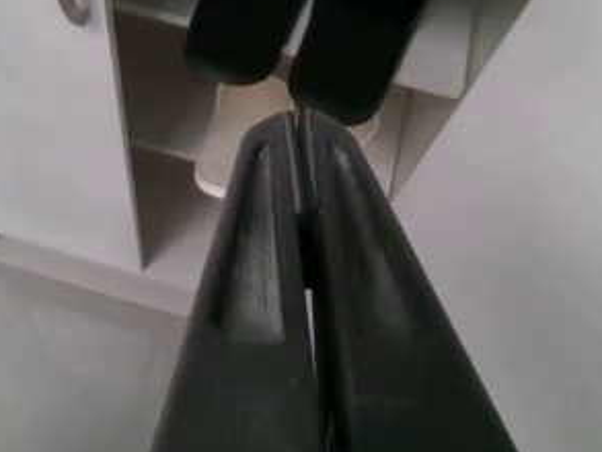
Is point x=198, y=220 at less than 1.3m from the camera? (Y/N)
Y

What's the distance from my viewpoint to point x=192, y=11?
0.535m

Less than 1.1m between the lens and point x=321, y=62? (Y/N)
Y

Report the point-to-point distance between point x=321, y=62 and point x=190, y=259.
0.438m

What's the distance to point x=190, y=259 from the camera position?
0.882m

